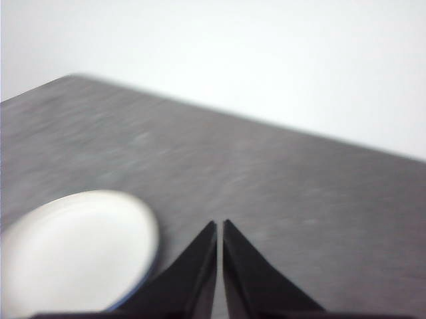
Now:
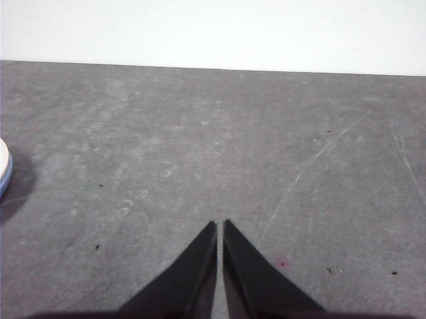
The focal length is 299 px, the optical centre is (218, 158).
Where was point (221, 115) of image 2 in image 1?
[333, 215]
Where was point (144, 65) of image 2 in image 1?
[268, 124]
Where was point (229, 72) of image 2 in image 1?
[352, 150]
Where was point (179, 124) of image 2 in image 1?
[291, 218]
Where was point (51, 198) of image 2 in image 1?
hidden
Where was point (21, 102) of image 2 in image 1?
[167, 156]
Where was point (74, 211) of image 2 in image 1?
hidden
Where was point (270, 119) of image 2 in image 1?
[384, 235]
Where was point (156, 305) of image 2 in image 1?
on the gripper
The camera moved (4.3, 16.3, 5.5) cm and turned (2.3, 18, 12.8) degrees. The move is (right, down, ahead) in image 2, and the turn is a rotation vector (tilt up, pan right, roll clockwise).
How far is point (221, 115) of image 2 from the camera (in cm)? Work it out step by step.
Same point in image 1: (333, 215)
Lens distortion: small
Without the rotation = (333, 215) rotated by (-2.3, -18, -12.8) degrees = (245, 208)
Parallax in y = 208 - 115 = 93 px
Pixels from centre = 208 - 158 = 50 px
Depth = (focal length * move down - pixels from centre * move ahead) / parallax = (299 * 16.3 - 50 * 5.5) / 93 = (4873.7 - 275) / 93 = 4598.7 / 93 = 49.4 cm
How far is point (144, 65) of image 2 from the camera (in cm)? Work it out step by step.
Same point in image 1: (268, 124)
Lens distortion: small
Without the rotation = (268, 124) rotated by (-2.3, -18, -12.8) degrees = (167, 136)
Parallax in y = 136 - 65 = 71 px
Pixels from centre = 136 - 158 = -22 px
Depth = (focal length * move down - pixels from centre * move ahead) / parallax = (299 * 16.3 - (-22) * 5.5) / 71 = (4873.7 - (-121)) / 71 = 4994.7 / 71 = 70.3 cm
